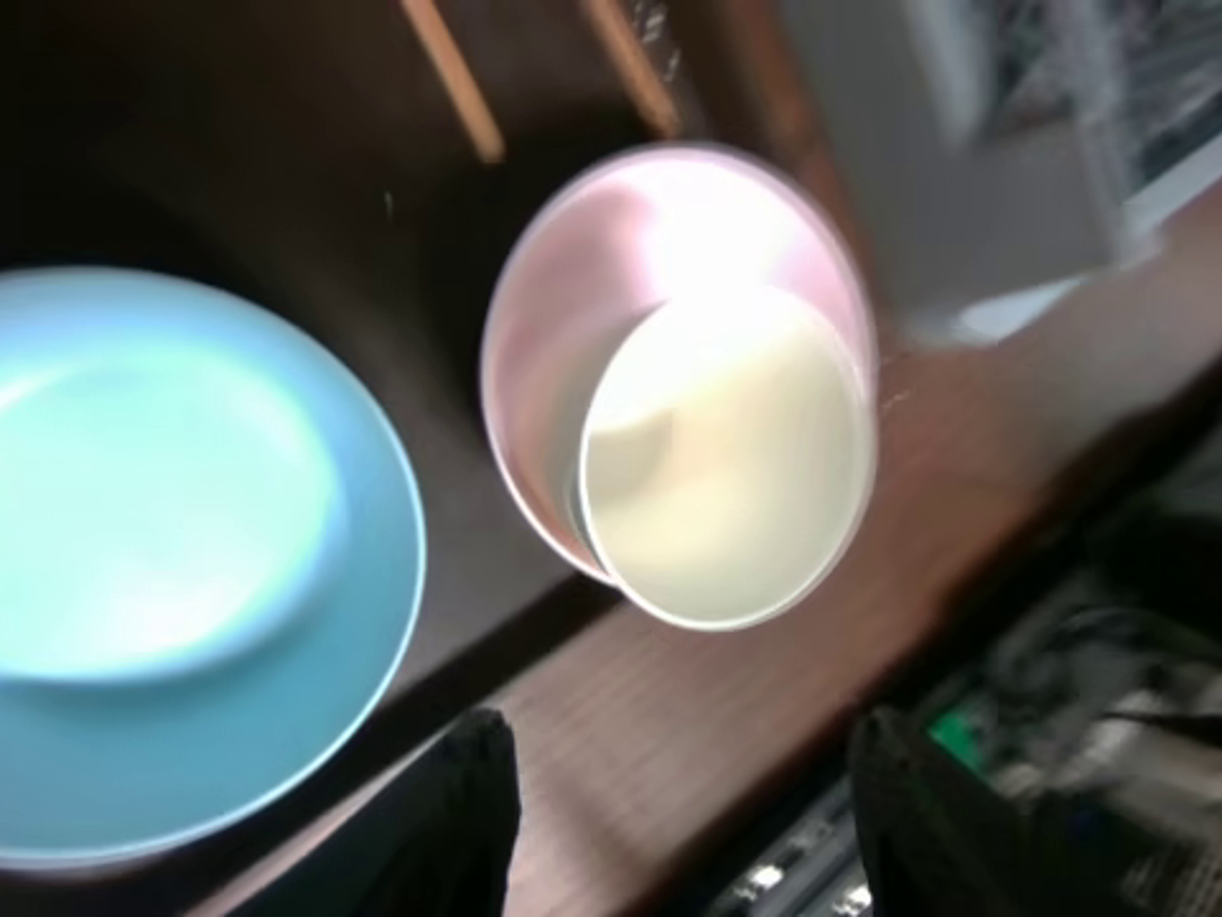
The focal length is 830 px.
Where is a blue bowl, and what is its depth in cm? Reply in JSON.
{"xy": [143, 508], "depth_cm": 19.9}
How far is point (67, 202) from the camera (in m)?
0.187
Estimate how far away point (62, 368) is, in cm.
18.2
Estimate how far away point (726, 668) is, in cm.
28.8
